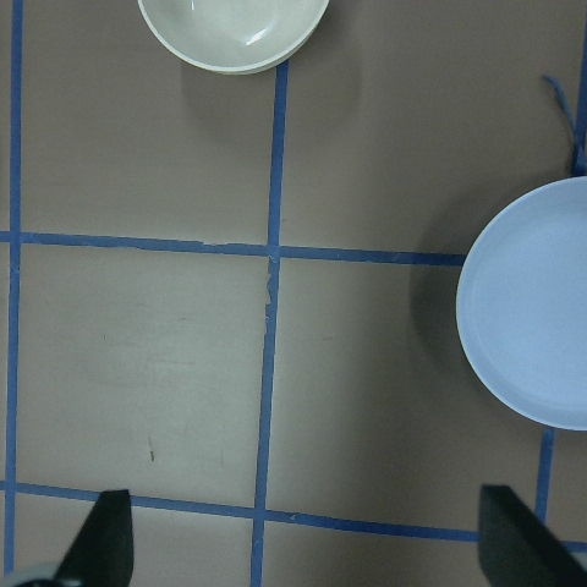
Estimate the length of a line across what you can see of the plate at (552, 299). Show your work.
Real size ≈ 19.2 cm
Edge pixels: (550, 184), (550, 424)
Size in pixels = 424 - 184 = 240 px
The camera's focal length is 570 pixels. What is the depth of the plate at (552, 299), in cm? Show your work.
Distance from the camera = focal length × real size / size in pixels = 570 × 19.2 / 240 = 45.6 cm
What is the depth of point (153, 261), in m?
0.507
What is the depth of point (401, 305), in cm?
48.4
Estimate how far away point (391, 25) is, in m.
0.465
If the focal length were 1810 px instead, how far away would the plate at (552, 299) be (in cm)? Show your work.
Distance from the camera = focal length × real size / size in pixels = 1810 × 19.2 / 240 = 144.8 cm
